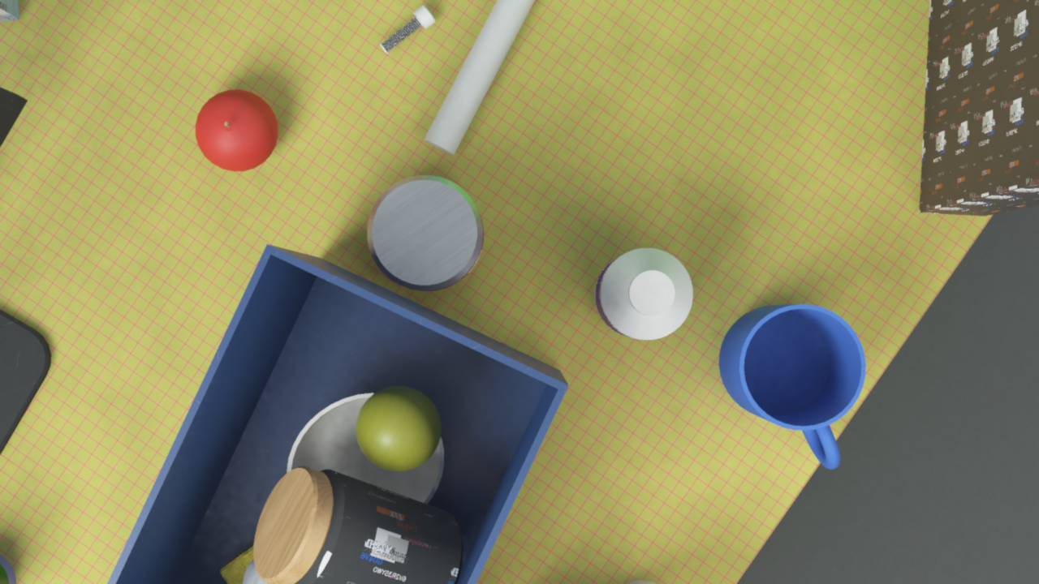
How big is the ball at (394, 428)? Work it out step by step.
Actual span ≈ 5.7 cm
Endpoints: (355, 428), (441, 428)
Apparent span = 441 − 355 = 86 px
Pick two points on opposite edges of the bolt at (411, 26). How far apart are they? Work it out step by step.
Actual span ≈ 4.4 cm
Endpoints: (383, 49), (429, 12)
Apparent span = √((429 − 383)² + (49 − 12)²) = 59 px
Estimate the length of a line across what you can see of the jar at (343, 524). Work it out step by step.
Actual span ≈ 13.3 cm
Endpoints: (258, 524), (457, 524)
Apparent span = 457 − 258 = 199 px
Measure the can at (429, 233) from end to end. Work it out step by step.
Actual span ≈ 8.5 cm
Endpoints: (367, 233), (483, 233)
Apparent span = 483 − 367 = 116 px
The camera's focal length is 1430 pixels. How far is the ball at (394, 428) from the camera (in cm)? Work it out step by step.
Depth = focal length × actual span ÷ apparent span = 1430 × 5.7 ÷ 86 = 94.8 cm
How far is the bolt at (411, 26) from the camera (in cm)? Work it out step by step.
Depth = focal length × actual span ÷ apparent span = 1430 × 4.4 ÷ 59 = 106.6 cm
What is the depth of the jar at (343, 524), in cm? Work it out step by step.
Depth = focal length × actual span ÷ apparent span = 1430 × 13.3 ÷ 199 = 95.6 cm
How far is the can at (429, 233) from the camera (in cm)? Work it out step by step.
Depth = focal length × actual span ÷ apparent span = 1430 × 8.5 ÷ 116 = 104.8 cm
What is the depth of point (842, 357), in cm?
102.8
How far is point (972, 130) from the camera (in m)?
0.957
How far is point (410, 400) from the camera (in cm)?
96.5
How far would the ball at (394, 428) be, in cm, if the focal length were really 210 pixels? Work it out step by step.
Depth = focal length × actual span ÷ apparent span = 210 × 5.7 ÷ 86 = 13.9 cm
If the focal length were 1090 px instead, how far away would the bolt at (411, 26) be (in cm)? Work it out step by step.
Depth = focal length × actual span ÷ apparent span = 1090 × 4.4 ÷ 59 = 81.3 cm
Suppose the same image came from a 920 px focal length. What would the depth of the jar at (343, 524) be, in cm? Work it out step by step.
Depth = focal length × actual span ÷ apparent span = 920 × 13.3 ÷ 199 = 61.5 cm
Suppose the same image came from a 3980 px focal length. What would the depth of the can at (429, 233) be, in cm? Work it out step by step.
Depth = focal length × actual span ÷ apparent span = 3980 × 8.5 ÷ 116 = 291.6 cm
